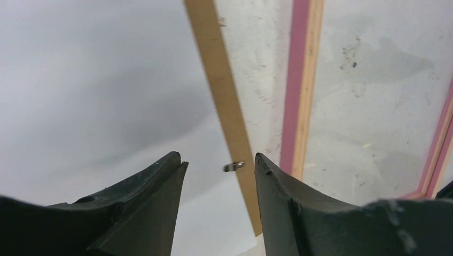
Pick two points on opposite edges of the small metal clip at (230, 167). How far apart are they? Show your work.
Real size ~ 2.2 cm
Endpoints: (222, 170), (244, 163)
Size in the image = sqrt((244 - 222)**2 + (170 - 163)**2) = 23 px
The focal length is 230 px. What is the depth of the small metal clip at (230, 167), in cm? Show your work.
Distance from the camera = focal length * real size / size in the image = 230 * 2.2 / 23 = 22.0 cm
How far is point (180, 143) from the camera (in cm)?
19.4
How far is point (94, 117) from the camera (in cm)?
16.1
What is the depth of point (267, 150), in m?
0.237
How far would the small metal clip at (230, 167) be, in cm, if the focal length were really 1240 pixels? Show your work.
Distance from the camera = focal length * real size / size in the image = 1240 * 2.2 / 23 = 118.6 cm
